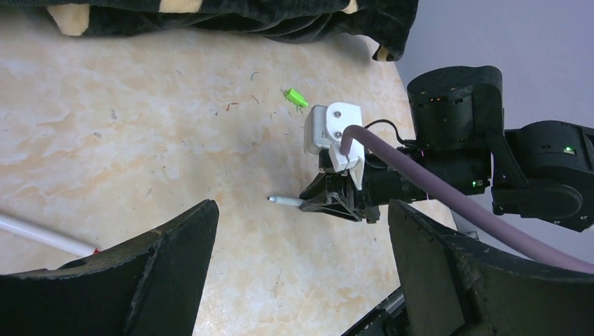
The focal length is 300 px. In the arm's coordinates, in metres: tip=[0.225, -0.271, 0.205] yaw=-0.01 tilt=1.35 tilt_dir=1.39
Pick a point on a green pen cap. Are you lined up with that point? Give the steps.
Green pen cap: at (295, 96)
Where the gripper would land if lowered straight down: (176, 253)
Error right in the image ≈ 0.125 m
Error up in the image ≈ 0.233 m
Image right, in the arm's axes = (cos(yaw), sin(yaw)) = (cos(-0.01), sin(-0.01)) = (1.000, -0.010)
Image up, in the arm's axes = (-sin(yaw), cos(yaw)) = (0.010, 1.000)
Move = error right * image right + error up * image up = 0.125 * (1.000, -0.010) + 0.233 * (0.010, 1.000) = (0.127, 0.232) m
New position = tip + move = (0.225, -0.271) + (0.127, 0.232) = (0.352, -0.039) m
Distance to move = sqrt(0.127^2 + 0.232^2) = 0.264 m
Lined up (within 0.02 m)? 0.264 >= 0.02, so no
